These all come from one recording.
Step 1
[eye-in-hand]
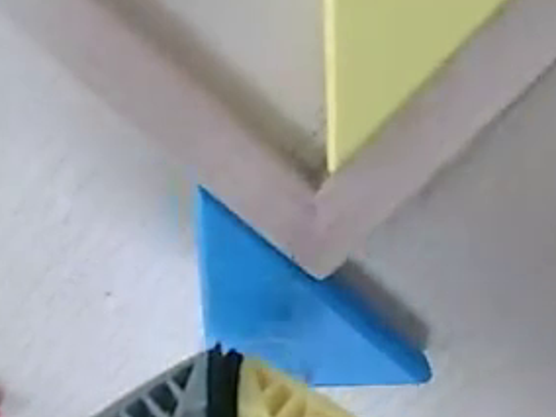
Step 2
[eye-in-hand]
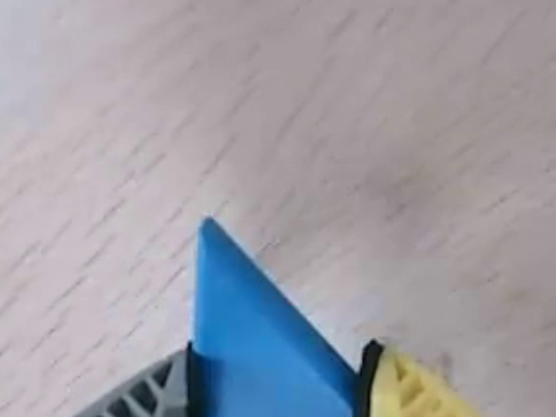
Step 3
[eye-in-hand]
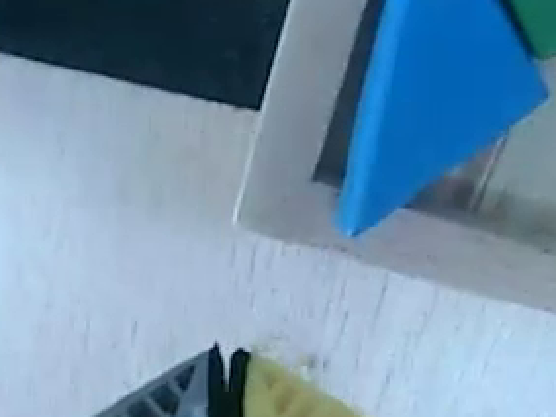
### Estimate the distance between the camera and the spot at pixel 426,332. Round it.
6 in.

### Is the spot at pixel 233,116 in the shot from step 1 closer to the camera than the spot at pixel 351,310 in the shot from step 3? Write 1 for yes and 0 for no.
1

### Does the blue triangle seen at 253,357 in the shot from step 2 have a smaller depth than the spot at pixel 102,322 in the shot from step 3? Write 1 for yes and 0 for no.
1

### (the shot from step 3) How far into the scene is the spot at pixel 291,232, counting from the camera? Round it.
5 in.

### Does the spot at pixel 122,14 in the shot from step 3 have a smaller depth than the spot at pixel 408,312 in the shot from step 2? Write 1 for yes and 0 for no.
1

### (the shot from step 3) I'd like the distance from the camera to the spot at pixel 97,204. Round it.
5 in.

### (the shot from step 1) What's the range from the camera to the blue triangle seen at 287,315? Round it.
5 in.

